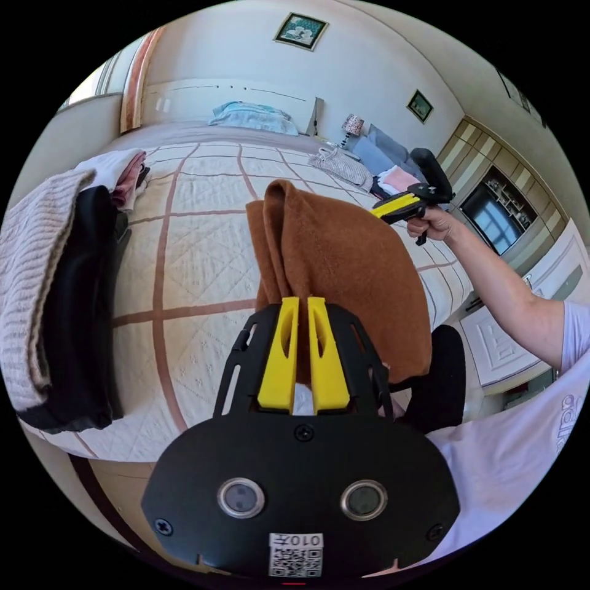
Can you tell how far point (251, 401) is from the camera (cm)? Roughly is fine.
6 centimetres.
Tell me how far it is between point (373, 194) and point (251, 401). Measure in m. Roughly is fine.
0.93 metres.
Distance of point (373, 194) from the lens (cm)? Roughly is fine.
70 centimetres.
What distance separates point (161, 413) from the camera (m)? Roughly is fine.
0.12 metres.
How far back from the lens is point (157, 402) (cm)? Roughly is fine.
13 centimetres.
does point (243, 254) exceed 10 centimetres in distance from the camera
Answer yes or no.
Yes.
